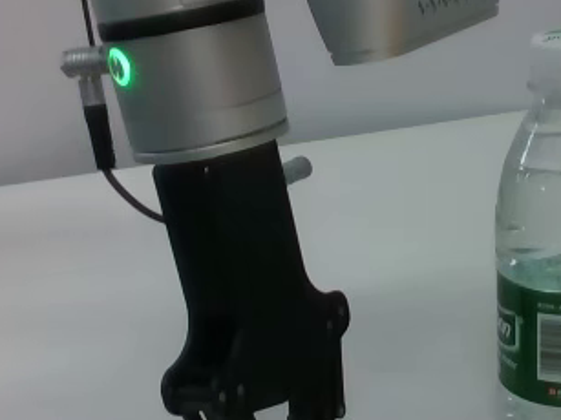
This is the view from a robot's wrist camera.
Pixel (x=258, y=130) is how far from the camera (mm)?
378
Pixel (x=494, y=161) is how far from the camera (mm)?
852
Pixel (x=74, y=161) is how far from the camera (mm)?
921
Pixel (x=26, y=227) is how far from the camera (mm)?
798
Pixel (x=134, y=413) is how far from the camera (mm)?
545
